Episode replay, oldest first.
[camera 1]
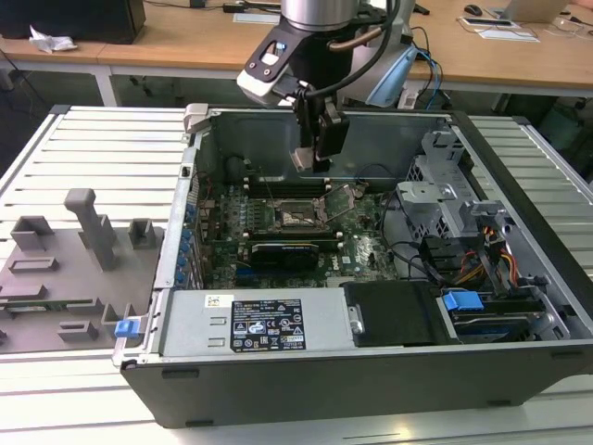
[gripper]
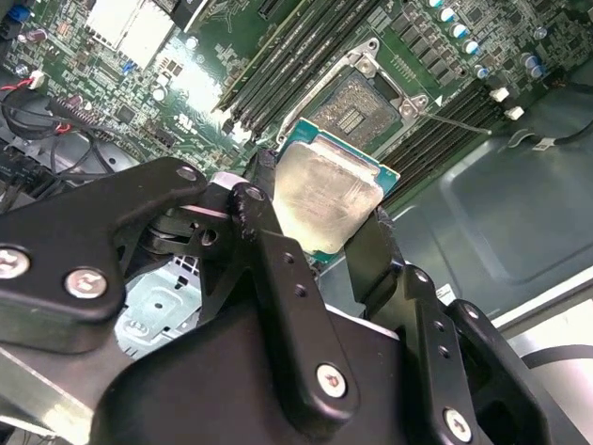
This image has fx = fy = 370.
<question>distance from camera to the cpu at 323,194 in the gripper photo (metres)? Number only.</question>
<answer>0.144</answer>
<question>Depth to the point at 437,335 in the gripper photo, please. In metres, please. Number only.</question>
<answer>0.090</answer>
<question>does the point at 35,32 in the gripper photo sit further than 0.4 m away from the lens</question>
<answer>No</answer>
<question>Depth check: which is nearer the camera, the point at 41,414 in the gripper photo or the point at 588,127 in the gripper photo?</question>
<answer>point at 41,414 in the gripper photo</answer>
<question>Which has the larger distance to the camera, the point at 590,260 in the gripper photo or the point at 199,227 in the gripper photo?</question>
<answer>point at 590,260 in the gripper photo</answer>
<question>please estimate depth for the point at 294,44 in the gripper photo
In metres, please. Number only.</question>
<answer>0.253</answer>
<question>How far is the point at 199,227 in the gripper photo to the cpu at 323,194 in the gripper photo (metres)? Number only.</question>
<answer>0.056</answer>
